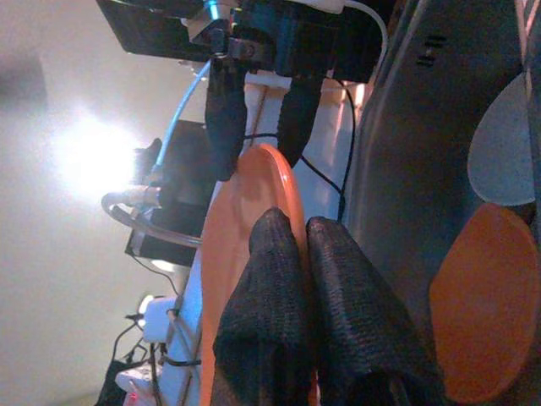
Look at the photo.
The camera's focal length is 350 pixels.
Q: How far back from the lens is the point at (440, 40)? In millimeters, please. Use a full sentence.
A: The z-distance from the camera to the point at (440, 40) is 369mm.
Q: What's the camera's distance to the point at (121, 392)? In millimeters, please. Use a full sentence.
A: Looking through the camera, the point at (121, 392) is about 553mm away.
Q: Which lies at a shorter distance from the camera: the point at (287, 129) or the point at (433, 19)? Use a full sentence.
A: Of the point at (287, 129) and the point at (433, 19), nearest the camera position is the point at (287, 129).
Q: Measure the point at (440, 40) to the point at (172, 351), straight line. In millimeters, please. Use a full sentence.
A: Measured in 3D, the distance from the point at (440, 40) to the point at (172, 351) is 551mm.
Q: Tell me the distance from the camera to the point at (172, 351). In millimeters, please. Use a full sentence.
A: Seen from the camera, the point at (172, 351) lies at a depth of 525mm.
Q: Estimate the camera's range to the point at (177, 332). In millimeters, please. Use a full sentence.
A: The distance from the camera to the point at (177, 332) comes out to 525mm.
Q: Compute the norm of the vector from the point at (378, 150) to the point at (287, 129). In millimeters, please. Tell me briefly.
A: Straight-line distance, the point at (378, 150) to the point at (287, 129): 315mm.
